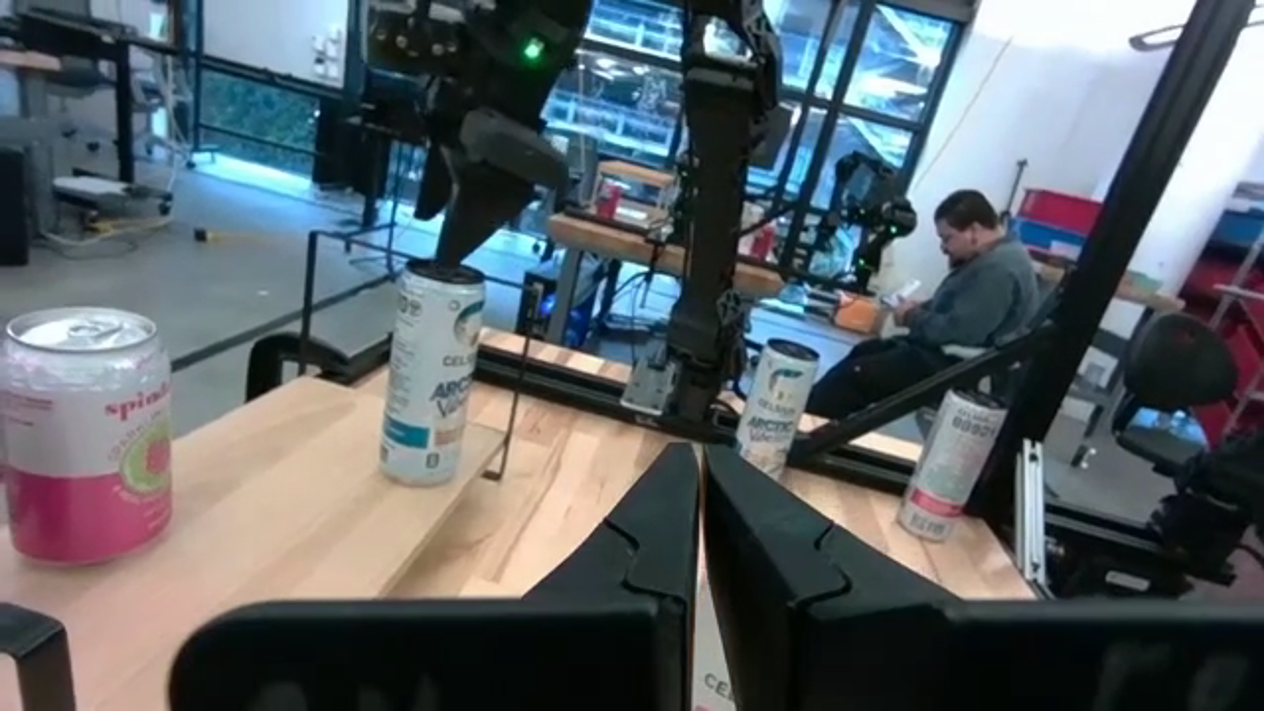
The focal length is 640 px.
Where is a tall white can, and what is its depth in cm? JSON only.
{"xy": [787, 358], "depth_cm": 62.2}
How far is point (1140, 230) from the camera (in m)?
0.630
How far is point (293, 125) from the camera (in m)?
4.604
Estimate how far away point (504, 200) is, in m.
0.384
